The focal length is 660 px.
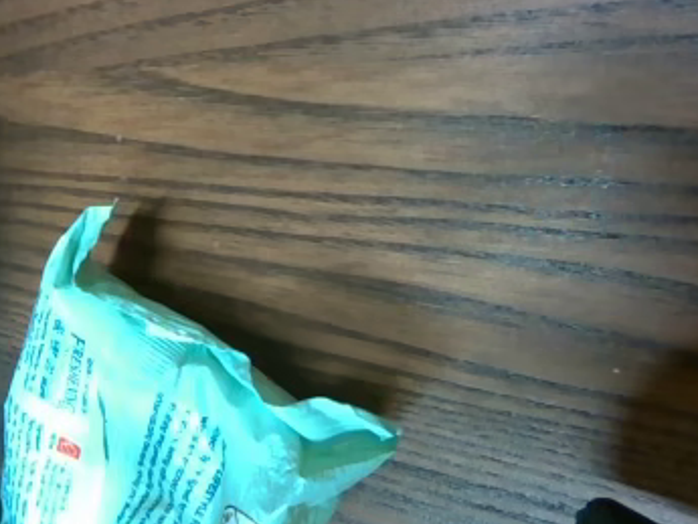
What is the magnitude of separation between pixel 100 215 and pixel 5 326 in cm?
6.4

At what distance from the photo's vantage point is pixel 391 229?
0.392 feet

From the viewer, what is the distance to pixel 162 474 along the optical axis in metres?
0.12

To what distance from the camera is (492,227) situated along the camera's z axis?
11.2 cm

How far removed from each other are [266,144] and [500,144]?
0.04 metres

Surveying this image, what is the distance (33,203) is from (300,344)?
3.13 inches

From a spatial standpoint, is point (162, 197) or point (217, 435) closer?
point (217, 435)

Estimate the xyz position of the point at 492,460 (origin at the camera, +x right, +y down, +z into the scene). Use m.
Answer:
(0.025, 0.035, 0.119)

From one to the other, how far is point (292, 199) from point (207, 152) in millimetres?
22

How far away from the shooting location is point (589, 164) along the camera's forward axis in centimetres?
10.5

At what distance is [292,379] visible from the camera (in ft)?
0.44

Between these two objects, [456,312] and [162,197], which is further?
[162,197]

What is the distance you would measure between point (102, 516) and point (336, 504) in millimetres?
50

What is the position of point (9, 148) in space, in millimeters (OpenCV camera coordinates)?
(-85, -29, 156)

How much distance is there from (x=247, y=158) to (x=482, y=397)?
63 millimetres

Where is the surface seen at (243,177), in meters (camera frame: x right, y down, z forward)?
(-0.021, -0.017, 0.130)

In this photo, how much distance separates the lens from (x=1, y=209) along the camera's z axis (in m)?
0.16

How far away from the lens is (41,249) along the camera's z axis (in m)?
0.16

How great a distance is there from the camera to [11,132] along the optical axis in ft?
0.51

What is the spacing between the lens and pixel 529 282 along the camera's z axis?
0.366ft

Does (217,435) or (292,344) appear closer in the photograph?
(217,435)
